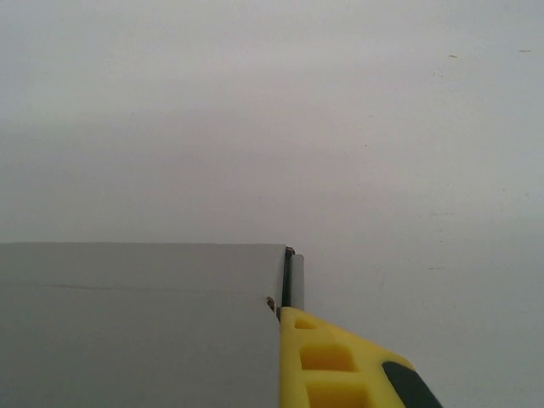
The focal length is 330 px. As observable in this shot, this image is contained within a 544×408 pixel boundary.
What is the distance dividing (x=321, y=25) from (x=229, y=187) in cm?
16.0

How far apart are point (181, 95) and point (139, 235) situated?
0.109 metres

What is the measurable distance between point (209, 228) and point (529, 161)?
203 millimetres

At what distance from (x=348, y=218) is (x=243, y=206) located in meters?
0.063

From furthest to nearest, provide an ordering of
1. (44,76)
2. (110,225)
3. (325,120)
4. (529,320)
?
(44,76) > (325,120) > (110,225) > (529,320)

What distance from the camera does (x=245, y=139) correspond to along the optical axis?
22.4 centimetres

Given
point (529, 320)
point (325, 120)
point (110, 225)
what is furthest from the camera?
point (325, 120)

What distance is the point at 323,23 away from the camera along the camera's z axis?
0.268 m

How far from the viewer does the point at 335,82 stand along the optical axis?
0.241 m

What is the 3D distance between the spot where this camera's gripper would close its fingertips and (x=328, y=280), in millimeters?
93

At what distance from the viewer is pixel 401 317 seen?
172 millimetres

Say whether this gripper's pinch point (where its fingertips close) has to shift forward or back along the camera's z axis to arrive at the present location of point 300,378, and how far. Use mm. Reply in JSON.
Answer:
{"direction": "back", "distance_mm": 34}

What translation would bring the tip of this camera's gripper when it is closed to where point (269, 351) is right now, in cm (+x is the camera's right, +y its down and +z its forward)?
(-0.2, -0.5, -2.5)

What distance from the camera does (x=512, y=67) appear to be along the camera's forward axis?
238mm

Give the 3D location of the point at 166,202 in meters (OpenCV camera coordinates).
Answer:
(-0.067, -0.001, 0.207)

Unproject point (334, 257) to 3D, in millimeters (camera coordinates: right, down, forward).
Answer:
(34, 31, 187)

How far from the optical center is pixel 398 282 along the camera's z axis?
0.180 meters

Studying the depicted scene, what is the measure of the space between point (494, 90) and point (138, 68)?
264 mm

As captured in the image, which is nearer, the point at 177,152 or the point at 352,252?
the point at 352,252

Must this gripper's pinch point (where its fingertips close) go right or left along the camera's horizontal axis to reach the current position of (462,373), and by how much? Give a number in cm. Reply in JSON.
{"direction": "right", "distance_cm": 9.1}

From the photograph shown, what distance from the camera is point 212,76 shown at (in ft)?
0.819

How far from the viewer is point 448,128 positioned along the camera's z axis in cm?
21.9

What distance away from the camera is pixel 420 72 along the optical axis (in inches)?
9.48

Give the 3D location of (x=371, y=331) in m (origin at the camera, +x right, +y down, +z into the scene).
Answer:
(0.050, 0.066, 0.170)

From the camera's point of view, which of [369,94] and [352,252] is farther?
[369,94]

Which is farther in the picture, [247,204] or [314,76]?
[314,76]

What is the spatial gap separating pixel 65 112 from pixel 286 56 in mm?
170
